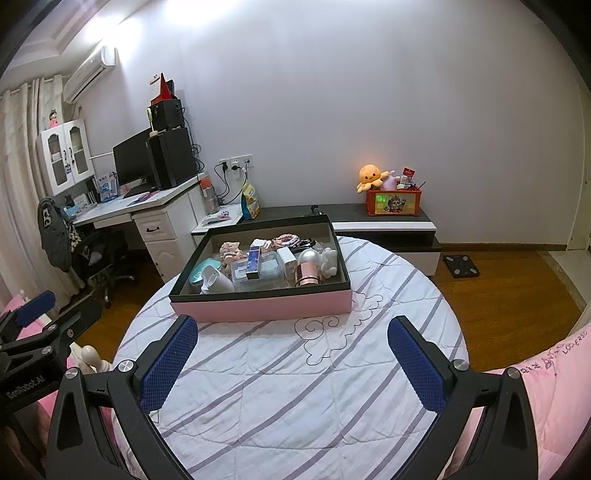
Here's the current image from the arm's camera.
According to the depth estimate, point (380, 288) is 353 millimetres from the camera.
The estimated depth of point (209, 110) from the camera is 1255 millimetres.
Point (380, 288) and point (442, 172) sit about 1375 millimetres from each other.
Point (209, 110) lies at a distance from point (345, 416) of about 1673 millimetres.
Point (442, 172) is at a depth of 1222 millimetres.
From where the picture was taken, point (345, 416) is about 193 millimetres away.
